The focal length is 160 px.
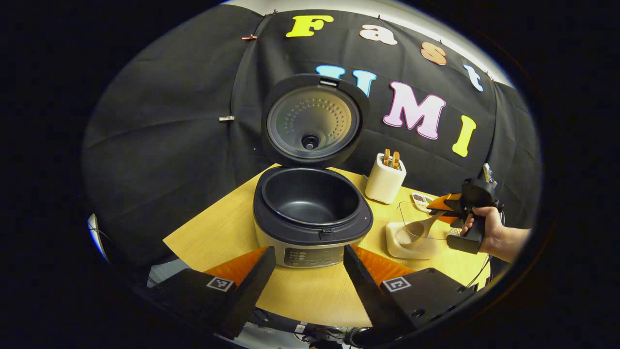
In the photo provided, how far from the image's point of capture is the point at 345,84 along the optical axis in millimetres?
232

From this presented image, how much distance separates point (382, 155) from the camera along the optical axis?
656 mm

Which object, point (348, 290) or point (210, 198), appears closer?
point (348, 290)

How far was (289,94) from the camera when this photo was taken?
248 mm

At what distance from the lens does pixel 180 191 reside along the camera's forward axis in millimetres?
608

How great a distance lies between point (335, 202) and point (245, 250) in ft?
0.855

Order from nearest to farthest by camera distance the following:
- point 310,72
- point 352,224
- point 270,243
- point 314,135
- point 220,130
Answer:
1. point 270,243
2. point 352,224
3. point 314,135
4. point 310,72
5. point 220,130

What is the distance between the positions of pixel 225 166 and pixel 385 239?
97.8 centimetres

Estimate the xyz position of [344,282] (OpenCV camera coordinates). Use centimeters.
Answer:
(7.2, 25.3, 24.9)

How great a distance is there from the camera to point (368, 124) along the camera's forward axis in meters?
0.739

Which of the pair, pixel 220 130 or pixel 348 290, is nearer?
pixel 348 290

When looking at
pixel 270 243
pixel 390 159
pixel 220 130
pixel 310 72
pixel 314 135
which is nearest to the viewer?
pixel 270 243

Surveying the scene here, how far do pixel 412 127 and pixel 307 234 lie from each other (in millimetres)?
836

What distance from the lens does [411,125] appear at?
67.2 cm

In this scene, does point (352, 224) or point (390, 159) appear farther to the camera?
point (390, 159)

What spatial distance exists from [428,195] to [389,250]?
57.4 centimetres

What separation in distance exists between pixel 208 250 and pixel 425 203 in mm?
858

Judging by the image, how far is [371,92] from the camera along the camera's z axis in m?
0.662

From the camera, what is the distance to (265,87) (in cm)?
74.7

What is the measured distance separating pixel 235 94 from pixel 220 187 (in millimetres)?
684

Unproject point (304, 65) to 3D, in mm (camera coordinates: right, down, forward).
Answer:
(-35, -730, 669)

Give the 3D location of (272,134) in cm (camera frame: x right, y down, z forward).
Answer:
(-8.4, -10.6, 32.3)

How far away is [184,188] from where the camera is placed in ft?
2.064
